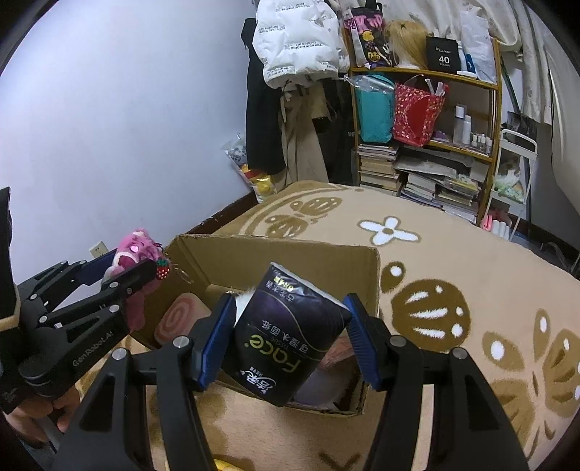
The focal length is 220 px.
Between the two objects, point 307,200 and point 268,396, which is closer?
point 268,396

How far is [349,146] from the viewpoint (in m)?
1.080

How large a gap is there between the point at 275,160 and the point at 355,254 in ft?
3.159

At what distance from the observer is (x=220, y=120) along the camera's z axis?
3.403 ft

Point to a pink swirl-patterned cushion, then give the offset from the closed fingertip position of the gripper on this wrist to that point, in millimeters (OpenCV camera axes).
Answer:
(181,319), offset (-128, 57, 101)

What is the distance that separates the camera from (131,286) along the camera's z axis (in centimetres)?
13.1

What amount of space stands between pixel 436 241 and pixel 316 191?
1.067 ft

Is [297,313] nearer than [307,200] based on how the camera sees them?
Yes

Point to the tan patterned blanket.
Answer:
(453,261)

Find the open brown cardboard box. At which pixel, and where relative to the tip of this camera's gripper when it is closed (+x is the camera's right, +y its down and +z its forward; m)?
(290, 261), offset (0.000, -0.014, 0.111)

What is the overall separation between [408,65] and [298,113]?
1.915 ft

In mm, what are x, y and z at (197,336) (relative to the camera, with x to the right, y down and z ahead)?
(-36, 38, 77)

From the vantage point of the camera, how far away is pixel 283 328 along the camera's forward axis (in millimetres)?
93

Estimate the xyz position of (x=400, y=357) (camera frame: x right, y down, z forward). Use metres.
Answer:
(0.039, 0.040, 0.063)

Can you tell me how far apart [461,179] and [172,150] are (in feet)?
4.598

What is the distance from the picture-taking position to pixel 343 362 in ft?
0.575

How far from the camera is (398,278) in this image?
29.0 centimetres

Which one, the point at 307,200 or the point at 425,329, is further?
the point at 307,200

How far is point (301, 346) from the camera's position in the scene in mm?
91

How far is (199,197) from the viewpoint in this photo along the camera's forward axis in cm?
114.6
